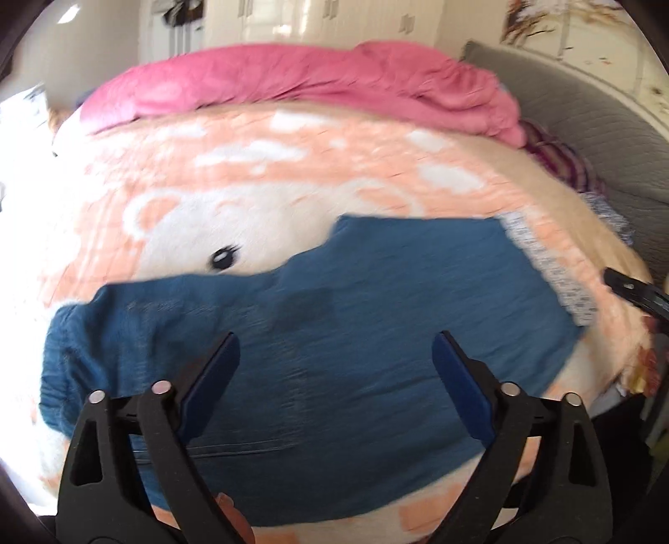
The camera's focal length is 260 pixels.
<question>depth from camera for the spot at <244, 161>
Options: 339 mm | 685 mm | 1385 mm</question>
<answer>339 mm</answer>
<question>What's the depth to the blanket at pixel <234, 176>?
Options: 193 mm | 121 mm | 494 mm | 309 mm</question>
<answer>309 mm</answer>
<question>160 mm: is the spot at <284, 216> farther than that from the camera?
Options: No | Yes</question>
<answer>Yes</answer>
